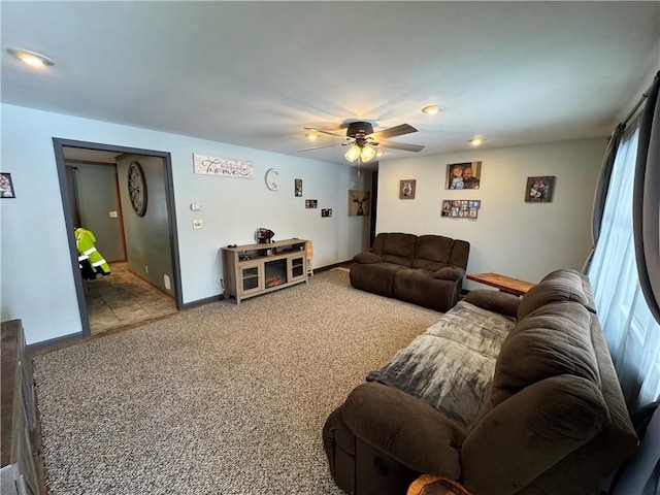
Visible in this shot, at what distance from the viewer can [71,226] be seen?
2.68m

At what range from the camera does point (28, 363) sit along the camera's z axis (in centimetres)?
203

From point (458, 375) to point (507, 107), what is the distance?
2.21 metres

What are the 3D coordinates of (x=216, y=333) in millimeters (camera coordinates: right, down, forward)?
(-1291, 976, 2945)

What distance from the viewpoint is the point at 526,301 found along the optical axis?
1.98 metres

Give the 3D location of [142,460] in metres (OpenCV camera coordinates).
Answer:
(-1.10, 1.25, 1.53)

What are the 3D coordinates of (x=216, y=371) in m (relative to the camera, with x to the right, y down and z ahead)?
(-1.01, 1.10, 2.31)

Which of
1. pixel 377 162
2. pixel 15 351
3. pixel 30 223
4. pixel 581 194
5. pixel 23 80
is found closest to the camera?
pixel 15 351

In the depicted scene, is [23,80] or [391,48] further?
[23,80]

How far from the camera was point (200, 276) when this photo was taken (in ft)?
12.3

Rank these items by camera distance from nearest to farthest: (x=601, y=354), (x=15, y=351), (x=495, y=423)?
1. (x=495, y=423)
2. (x=601, y=354)
3. (x=15, y=351)

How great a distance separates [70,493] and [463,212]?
4.93m

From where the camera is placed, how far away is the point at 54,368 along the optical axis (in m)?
2.30

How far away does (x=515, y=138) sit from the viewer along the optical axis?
3.28 m

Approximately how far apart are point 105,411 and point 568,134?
206 inches

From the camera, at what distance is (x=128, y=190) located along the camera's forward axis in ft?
15.3

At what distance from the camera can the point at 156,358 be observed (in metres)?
2.48

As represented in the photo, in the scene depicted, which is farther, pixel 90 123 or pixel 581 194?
pixel 581 194

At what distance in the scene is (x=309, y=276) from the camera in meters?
5.18

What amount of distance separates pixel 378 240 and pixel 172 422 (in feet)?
13.0

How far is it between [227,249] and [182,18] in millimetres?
2982

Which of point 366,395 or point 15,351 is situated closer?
point 366,395

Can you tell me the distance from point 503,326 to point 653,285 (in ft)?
4.61
